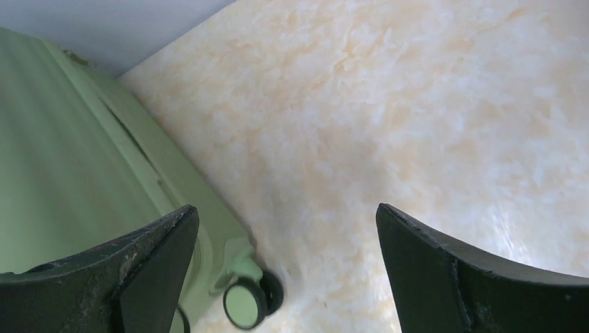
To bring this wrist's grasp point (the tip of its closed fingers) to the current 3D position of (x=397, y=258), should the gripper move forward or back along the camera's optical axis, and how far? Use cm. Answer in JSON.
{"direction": "back", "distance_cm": 2.9}

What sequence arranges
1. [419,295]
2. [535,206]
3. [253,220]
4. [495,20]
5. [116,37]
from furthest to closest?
[116,37]
[253,220]
[495,20]
[535,206]
[419,295]

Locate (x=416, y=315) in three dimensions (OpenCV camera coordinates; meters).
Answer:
(0.042, 0.050, 0.102)

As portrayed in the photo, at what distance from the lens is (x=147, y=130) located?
41.5 centimetres

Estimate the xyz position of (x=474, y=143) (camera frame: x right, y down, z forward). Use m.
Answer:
(0.181, -0.025, 0.300)

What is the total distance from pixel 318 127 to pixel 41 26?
406 millimetres

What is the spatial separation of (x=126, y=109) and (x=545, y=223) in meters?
0.506

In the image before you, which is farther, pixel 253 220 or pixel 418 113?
pixel 253 220

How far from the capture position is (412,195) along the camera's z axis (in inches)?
12.51

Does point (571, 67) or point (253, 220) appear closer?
point (571, 67)

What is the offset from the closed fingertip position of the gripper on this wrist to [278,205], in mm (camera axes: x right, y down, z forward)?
(-16, 26, 233)

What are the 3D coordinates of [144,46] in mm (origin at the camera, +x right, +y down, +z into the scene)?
(-249, -201, 492)

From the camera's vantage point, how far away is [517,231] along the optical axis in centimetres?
27.8

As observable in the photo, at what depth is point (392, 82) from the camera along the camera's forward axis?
1.115 ft

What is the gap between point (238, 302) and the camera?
0.334m

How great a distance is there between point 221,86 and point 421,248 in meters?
0.402

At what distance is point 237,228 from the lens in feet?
1.220

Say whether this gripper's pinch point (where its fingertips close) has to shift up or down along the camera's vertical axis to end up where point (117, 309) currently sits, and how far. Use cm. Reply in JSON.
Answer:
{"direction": "down", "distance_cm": 1.7}

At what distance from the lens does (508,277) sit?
6.3cm

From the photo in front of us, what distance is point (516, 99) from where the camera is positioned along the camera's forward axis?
11.40 inches

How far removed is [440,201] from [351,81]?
6.66 inches

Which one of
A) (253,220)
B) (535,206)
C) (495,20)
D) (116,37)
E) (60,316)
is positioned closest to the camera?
(60,316)

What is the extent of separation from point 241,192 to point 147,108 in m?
0.239

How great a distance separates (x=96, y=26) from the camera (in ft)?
1.411

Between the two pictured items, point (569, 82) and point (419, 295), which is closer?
point (419, 295)

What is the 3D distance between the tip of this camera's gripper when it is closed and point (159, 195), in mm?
209

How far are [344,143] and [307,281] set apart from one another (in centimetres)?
17.0
